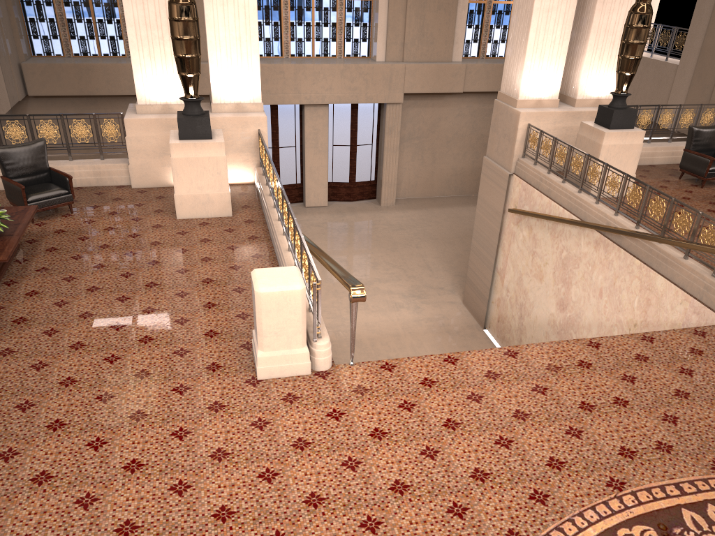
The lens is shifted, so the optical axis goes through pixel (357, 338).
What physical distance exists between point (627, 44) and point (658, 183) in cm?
246

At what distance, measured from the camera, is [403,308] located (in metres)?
12.2

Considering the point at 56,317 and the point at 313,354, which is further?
the point at 56,317

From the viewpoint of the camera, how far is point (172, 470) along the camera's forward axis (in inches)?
162

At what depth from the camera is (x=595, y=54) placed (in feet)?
31.8

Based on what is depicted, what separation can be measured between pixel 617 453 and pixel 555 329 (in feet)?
16.7

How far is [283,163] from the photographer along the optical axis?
16.3 m

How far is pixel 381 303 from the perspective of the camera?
40.7 ft

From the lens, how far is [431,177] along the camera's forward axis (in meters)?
17.7

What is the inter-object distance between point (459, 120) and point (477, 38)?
6.85 ft

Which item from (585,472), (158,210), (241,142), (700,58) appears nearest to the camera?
(585,472)

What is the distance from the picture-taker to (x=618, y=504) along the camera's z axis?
3997 mm

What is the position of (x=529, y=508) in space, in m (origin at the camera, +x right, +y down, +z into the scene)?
(1.10, 1.09, 3.93)

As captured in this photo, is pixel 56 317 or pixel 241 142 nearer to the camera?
pixel 56 317

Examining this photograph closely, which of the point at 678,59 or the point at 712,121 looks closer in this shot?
the point at 712,121

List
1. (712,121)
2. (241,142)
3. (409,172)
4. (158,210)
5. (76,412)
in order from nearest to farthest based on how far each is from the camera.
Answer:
(76,412), (158,210), (241,142), (712,121), (409,172)

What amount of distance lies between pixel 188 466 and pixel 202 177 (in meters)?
4.65

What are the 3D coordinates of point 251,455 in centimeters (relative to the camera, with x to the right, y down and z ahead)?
(-74, 81, 426)

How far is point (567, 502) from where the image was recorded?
3987mm

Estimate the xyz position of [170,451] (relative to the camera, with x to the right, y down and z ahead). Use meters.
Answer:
(-1.30, 0.78, 4.26)

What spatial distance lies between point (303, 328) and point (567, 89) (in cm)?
779

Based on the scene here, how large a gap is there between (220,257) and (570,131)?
632 centimetres

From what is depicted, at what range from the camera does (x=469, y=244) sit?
1509cm
